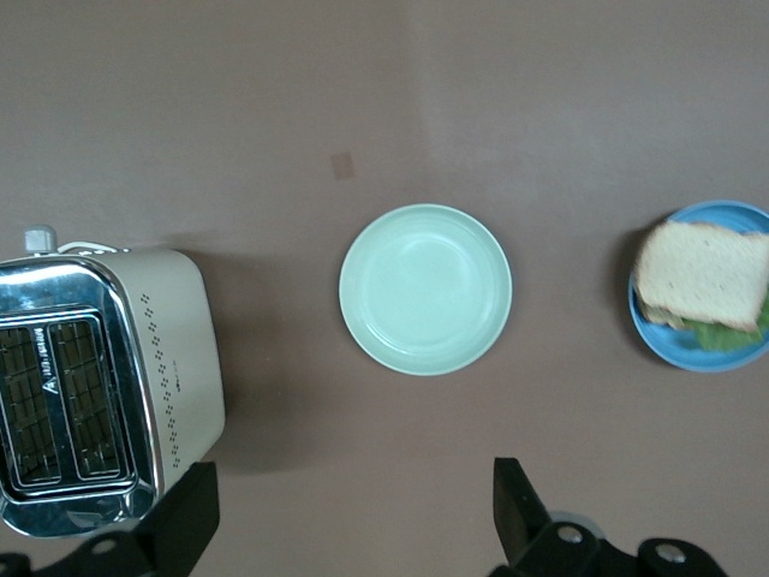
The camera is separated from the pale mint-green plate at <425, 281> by fifty-six centimetres.
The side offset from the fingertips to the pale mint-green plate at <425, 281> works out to five centimetres to the right.
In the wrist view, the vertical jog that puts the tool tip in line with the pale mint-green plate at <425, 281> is four centimetres up.
